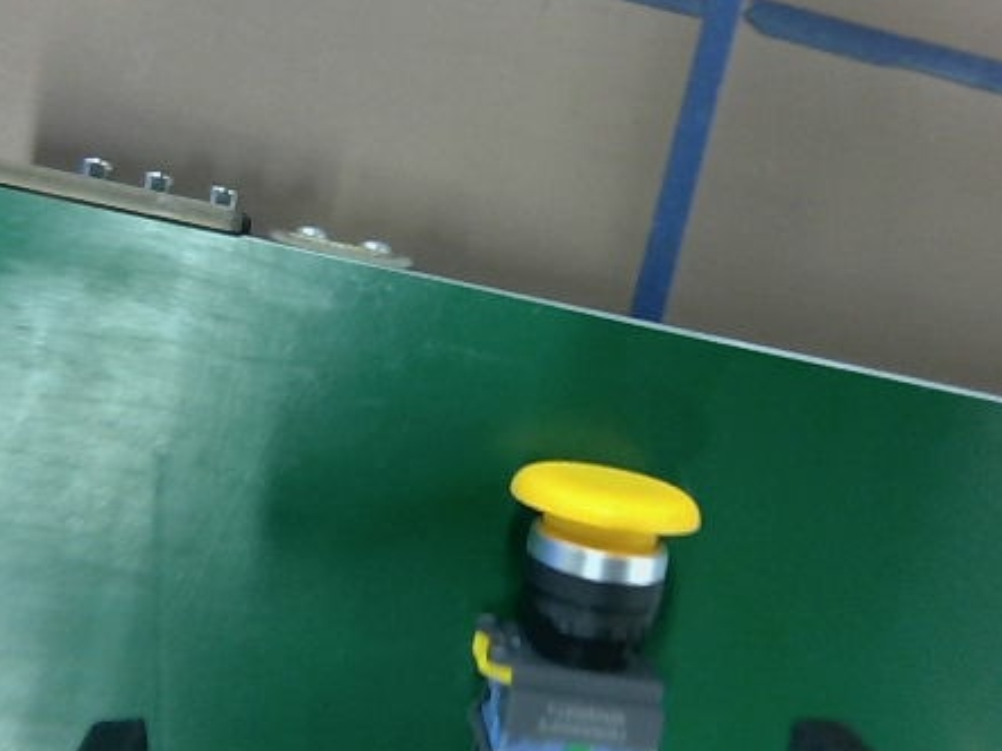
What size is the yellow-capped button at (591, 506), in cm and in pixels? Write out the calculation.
Physical size ~ 4.2 cm
Edges: (512, 490), (696, 527)
Size in pixels = sqrt((696 - 512)**2 + (527 - 490)**2) = 188 px
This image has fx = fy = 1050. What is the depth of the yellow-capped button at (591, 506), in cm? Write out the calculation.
Depth = focal length * physical size / size in pixels = 1050 * 4.2 / 188 = 23.5 cm
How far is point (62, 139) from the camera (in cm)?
29.5
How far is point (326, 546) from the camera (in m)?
0.240
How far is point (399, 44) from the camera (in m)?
0.298
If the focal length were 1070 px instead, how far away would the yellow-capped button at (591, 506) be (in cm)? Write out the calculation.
Depth = focal length * physical size / size in pixels = 1070 * 4.2 / 188 = 23.9 cm
